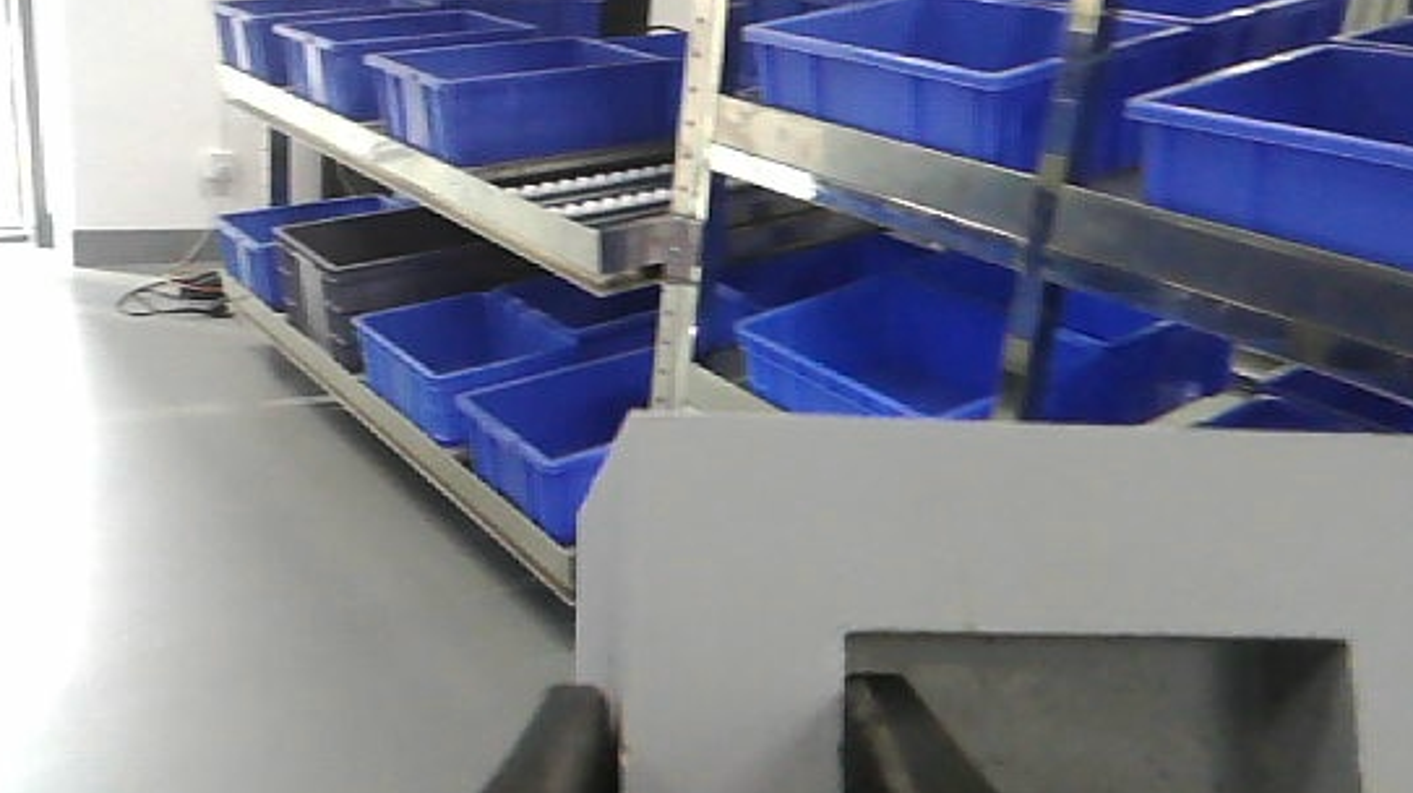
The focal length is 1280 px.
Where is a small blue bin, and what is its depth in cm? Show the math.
Location: (449, 345)
Edge pixels: (373, 386), (575, 345)
Apparent size = sqrt((575 - 373)**2 + (386 - 345)**2) = 206 px
Real size ~ 44.1 cm
Depth = focal length * real size / apparent size = 1280 * 44.1 / 206 = 274.0 cm
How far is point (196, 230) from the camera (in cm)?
423.1
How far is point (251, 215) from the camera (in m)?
3.305
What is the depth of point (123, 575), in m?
2.327
